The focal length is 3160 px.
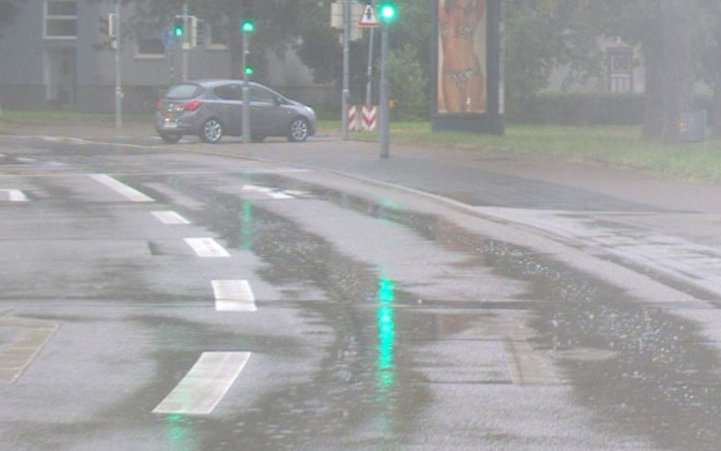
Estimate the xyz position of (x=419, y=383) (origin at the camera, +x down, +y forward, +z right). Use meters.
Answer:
(2.72, 55.11, 1.03)

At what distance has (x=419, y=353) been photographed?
55113mm

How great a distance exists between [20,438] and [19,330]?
4.91m

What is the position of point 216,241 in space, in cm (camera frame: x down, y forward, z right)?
(13, 2730, -124)

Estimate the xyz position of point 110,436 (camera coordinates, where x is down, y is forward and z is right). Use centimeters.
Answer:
(85, 1290, -102)

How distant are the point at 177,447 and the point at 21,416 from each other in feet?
4.04

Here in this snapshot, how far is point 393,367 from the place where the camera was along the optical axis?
55217 millimetres

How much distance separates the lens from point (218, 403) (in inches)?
556

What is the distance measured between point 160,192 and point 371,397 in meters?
17.7

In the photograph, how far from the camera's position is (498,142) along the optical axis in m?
56.2

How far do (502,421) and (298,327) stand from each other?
464 cm

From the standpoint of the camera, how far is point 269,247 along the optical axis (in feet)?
85.1

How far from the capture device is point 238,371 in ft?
50.9

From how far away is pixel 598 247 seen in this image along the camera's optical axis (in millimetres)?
26540

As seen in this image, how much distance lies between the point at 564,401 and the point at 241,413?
149 centimetres

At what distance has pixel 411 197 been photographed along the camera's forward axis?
180 feet

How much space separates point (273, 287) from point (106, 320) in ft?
9.53

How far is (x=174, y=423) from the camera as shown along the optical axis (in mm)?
13188
